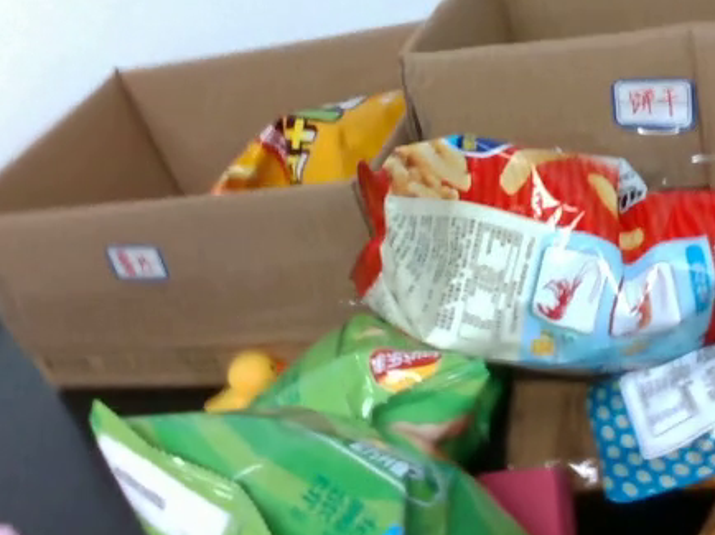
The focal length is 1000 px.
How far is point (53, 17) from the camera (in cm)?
79.0
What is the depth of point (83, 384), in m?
0.676
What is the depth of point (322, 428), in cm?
34.8
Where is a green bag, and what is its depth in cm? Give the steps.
Location: (287, 479)
Opposite edges: (117, 477), (478, 486)
Apparent size = sqrt((478 - 117)^2 + (486 - 477)^2) = 361 px
Actual size ≈ 12.8 cm
Distance = focal length * actual size / apparent size = 1000 * 12.8 / 361 = 35.5 cm
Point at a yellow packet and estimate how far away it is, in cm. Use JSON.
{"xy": [317, 145], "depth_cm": 62.6}
